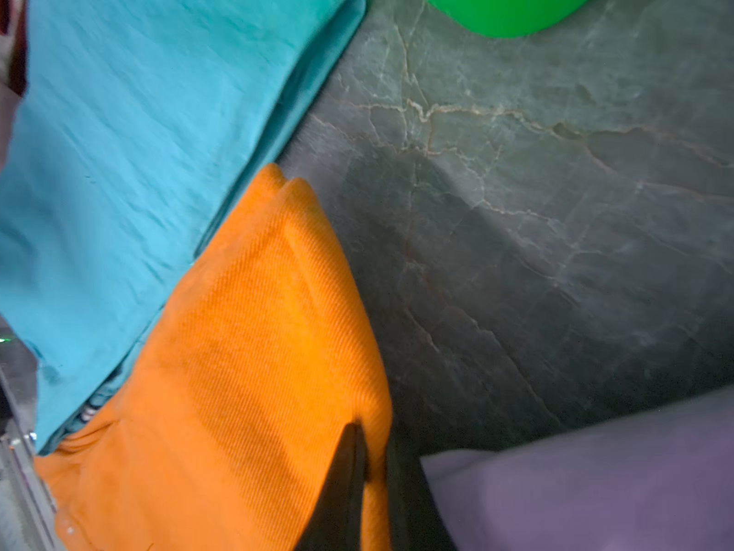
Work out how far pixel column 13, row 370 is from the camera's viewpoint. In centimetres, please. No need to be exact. 32 centimetres
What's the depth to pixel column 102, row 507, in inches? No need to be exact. 8 inches
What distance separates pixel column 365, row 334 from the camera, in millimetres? 95 millimetres
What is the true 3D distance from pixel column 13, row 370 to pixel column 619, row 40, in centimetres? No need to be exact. 53 centimetres
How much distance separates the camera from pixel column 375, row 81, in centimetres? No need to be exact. 15 centimetres
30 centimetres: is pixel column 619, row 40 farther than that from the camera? No
